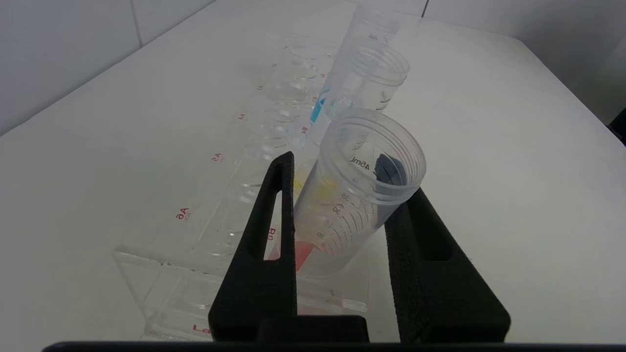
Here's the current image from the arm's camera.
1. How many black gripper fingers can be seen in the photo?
There are two black gripper fingers.
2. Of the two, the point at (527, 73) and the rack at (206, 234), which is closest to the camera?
The rack at (206, 234).
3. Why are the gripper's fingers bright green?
They aren't green; they're black.
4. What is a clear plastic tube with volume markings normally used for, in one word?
Measuring
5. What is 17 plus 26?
It's 43.
